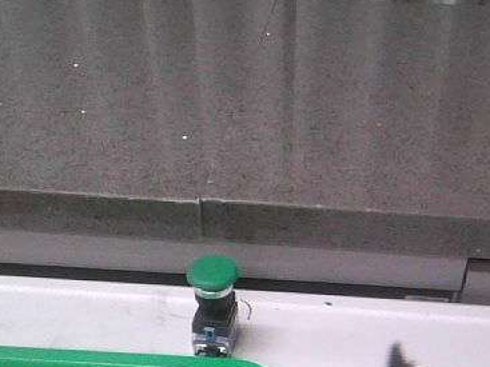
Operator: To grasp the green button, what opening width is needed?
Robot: approx. 3.7 cm
